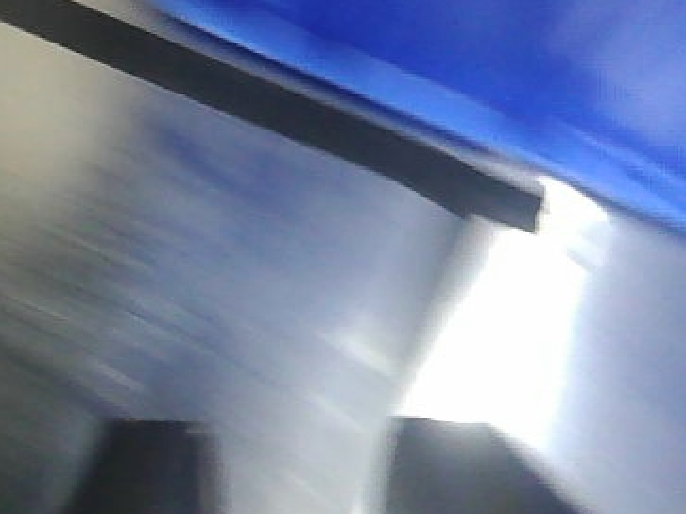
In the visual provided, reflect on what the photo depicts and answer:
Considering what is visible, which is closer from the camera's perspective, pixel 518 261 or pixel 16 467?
pixel 16 467

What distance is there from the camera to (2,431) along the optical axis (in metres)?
0.247

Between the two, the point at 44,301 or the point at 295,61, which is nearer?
the point at 44,301

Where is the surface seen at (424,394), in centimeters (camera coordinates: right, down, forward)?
(2.3, 4.0, 27.2)

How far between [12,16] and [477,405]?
183mm

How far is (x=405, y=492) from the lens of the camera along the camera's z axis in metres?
0.103

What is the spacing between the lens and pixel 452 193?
29.3 cm

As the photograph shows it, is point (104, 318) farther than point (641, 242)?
No

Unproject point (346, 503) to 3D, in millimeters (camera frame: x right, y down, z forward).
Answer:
(1, 68, 259)

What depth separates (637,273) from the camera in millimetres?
297

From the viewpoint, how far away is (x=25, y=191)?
0.266 m

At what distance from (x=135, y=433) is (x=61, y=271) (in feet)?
0.564

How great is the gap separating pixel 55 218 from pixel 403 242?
4.06 inches

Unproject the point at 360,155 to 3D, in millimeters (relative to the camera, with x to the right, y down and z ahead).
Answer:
(5, -31, 291)

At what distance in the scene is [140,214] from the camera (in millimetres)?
271

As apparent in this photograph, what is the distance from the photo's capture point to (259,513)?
0.832ft

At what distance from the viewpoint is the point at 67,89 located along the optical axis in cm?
27.9

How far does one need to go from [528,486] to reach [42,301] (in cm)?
19.7

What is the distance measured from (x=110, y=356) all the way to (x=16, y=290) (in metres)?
0.033

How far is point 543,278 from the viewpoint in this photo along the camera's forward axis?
0.290 meters

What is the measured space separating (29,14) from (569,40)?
0.161m
